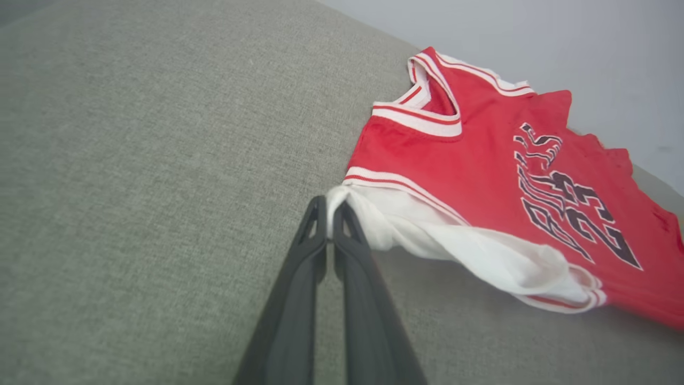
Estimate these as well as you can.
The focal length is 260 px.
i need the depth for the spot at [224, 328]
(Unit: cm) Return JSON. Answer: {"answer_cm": 12.4}
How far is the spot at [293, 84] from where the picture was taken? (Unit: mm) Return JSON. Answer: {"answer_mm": 230}
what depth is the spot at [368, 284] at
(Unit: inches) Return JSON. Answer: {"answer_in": 2.6}
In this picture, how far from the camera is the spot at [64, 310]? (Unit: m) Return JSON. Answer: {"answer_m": 0.109}
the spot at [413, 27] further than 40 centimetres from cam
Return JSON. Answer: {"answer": true}
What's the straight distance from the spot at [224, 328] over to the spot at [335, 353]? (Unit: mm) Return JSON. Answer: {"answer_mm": 58}
